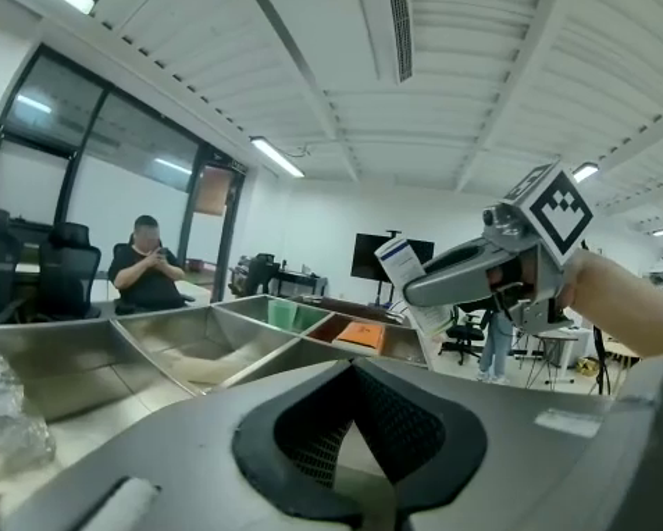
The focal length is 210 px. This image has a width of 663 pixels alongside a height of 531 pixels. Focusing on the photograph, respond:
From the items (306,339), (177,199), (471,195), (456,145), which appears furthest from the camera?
(471,195)

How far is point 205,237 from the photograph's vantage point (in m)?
3.010

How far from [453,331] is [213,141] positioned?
4602 mm

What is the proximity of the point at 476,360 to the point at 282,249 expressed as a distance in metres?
3.672

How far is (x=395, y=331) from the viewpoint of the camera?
0.494 m

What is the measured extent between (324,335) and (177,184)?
10.078 feet

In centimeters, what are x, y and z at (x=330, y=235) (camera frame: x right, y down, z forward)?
(-2.5, -51.4, 356.7)

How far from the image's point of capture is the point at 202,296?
226.1 centimetres

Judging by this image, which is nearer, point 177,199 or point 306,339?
point 306,339

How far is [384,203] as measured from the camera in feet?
10.984

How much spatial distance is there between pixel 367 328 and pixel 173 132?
325.1cm

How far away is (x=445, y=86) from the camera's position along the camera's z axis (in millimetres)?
1306

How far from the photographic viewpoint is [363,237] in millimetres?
3067

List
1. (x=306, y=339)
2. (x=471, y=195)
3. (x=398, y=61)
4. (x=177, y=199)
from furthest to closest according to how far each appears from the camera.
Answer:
(x=471, y=195), (x=177, y=199), (x=398, y=61), (x=306, y=339)

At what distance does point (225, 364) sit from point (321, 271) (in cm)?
328.0

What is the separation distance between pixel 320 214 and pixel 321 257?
30.25 inches

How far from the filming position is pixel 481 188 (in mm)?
2909

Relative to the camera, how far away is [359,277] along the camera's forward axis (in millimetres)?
3107

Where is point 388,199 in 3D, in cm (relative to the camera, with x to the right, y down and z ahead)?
(96.1, -110.9, 333.2)

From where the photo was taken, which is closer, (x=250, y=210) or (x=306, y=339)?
(x=306, y=339)

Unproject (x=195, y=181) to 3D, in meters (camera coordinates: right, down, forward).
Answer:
(-1.978, -1.173, 2.585)

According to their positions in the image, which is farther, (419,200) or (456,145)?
(419,200)

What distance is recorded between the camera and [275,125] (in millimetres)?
2402
